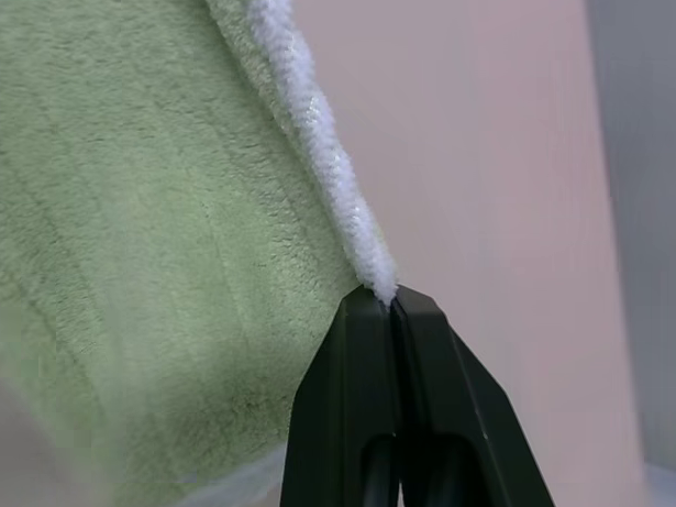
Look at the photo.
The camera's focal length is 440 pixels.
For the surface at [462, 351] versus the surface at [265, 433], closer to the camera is the surface at [462, 351].
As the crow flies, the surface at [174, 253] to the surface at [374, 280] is 1.9 inches.
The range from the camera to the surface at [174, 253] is 4.0 inches.
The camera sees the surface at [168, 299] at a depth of 4.0 inches.
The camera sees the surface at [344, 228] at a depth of 3.3 inches.
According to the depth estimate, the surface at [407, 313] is 3.0 inches from the camera.
